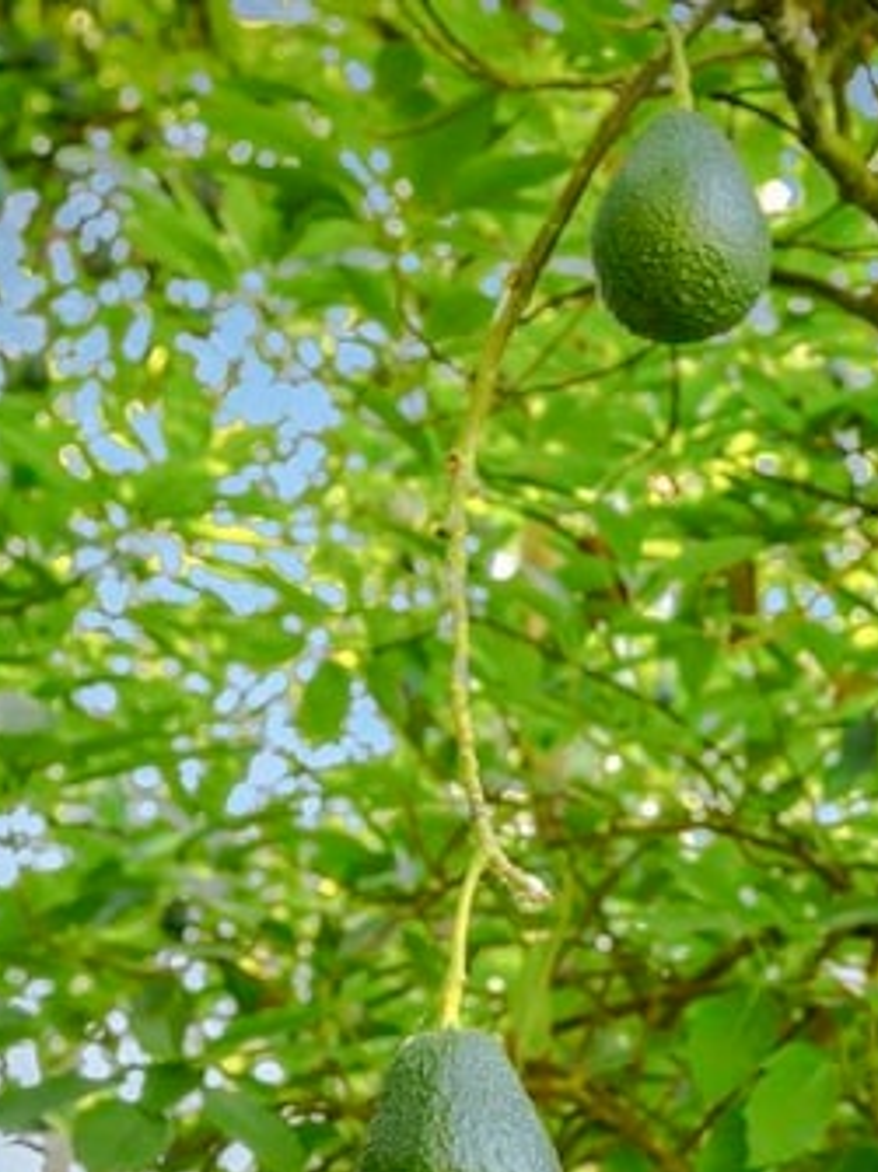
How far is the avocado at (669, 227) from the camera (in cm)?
94.1
